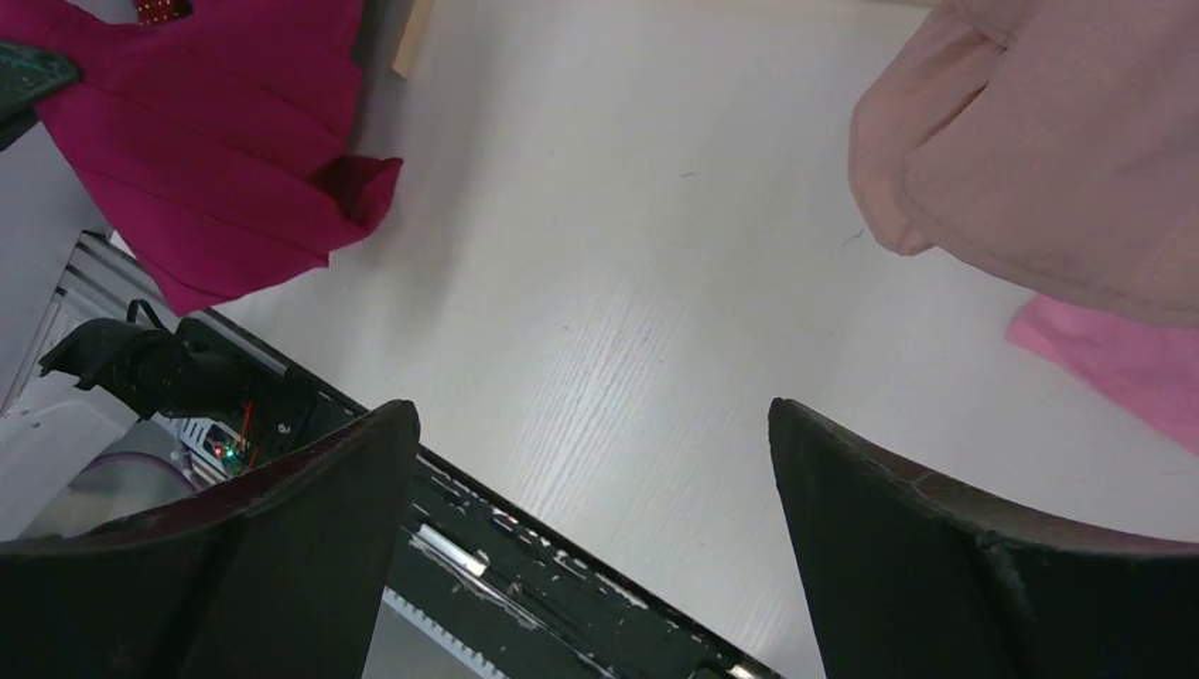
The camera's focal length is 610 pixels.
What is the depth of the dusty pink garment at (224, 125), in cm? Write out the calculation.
True size ≈ 19.3 cm
Edges: (70, 162), (355, 94)
Size in the image = √((355 - 70)² + (162 - 94)²) = 293 px
Depth = focal length × true size / size in the image = 610 × 19.3 / 293 = 40.2 cm
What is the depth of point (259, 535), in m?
0.080
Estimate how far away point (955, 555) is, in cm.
7.1
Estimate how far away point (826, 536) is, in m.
0.111
